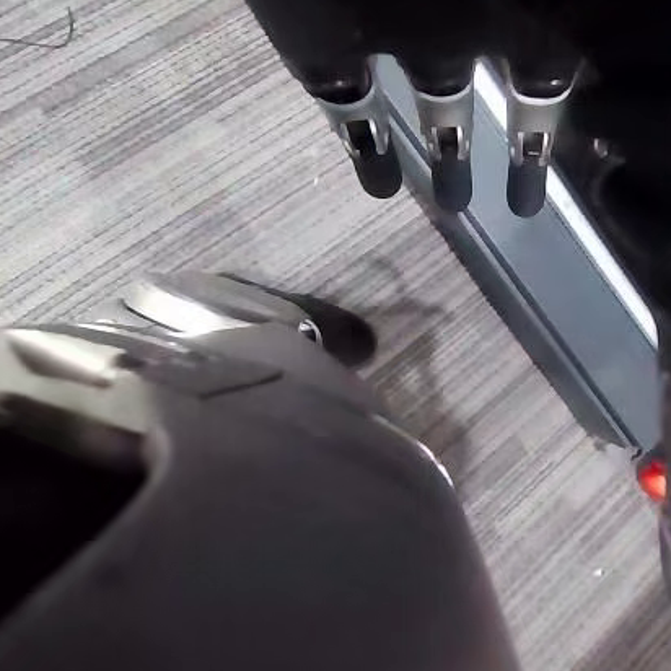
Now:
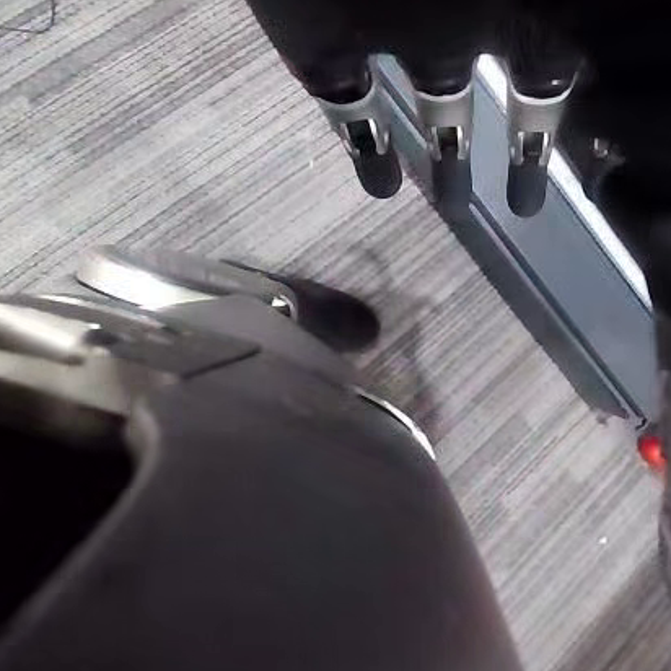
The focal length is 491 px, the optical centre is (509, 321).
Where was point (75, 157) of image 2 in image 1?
[85, 168]
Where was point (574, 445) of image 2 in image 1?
[570, 471]
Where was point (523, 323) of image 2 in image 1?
[521, 345]
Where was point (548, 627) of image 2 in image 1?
[537, 660]
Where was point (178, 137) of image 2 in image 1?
[186, 152]
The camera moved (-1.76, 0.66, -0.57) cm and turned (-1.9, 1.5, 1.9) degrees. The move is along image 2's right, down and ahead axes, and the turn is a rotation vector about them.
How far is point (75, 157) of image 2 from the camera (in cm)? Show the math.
Match in image 1: (85, 168)
Lens distortion: small
With the camera's turn undone = (85, 168) rotated by (1.9, -1.5, -1.9) degrees = (52, 161)
Disparity in x = 52 - 75 = -23 px
Pixels from centre = 52 - 509 = -457 px
Depth = (focal length · move right - pixels from centre · move ahead) / disparity = (491 · (-1.76) - (-457) · (-0.57)) / (-23) = (-864.16 - 260.49) / (-23) = -1124.65 / (-23) = 48.9 cm
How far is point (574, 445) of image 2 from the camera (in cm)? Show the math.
Match in image 1: (570, 471)
Lens distortion: small
With the camera's turn undone = (570, 471) rotated by (1.9, -1.5, -1.9) degrees = (561, 451)
Disparity in x = 561 - 574 = -13 px
Pixels from centre = 561 - 509 = 52 px
Depth = (focal length · move right - pixels from centre · move ahead) / disparity = (491 · (-1.76) - 52 · (-0.57)) / (-13) = (-864.16 - (-29.64)) / (-13) = -834.52 / (-13) = 64.2 cm
